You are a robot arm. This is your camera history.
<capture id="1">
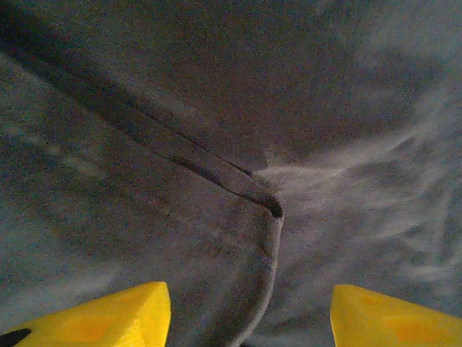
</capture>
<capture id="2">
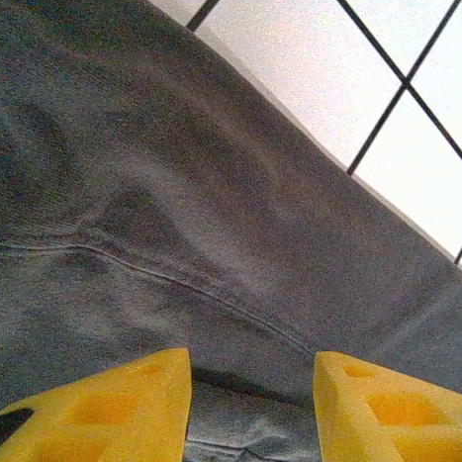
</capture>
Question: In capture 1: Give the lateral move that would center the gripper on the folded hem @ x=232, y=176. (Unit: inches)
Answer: Left 0.3 inches.

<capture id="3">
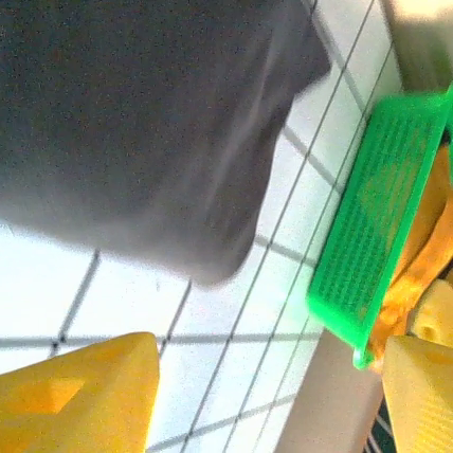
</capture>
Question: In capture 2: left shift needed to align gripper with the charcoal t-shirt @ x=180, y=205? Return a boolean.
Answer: True

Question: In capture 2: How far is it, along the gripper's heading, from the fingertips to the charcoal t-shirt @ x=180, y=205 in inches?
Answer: 2.9 inches.

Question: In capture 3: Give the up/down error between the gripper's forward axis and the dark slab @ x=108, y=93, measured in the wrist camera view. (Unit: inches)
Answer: Up 1.5 inches.

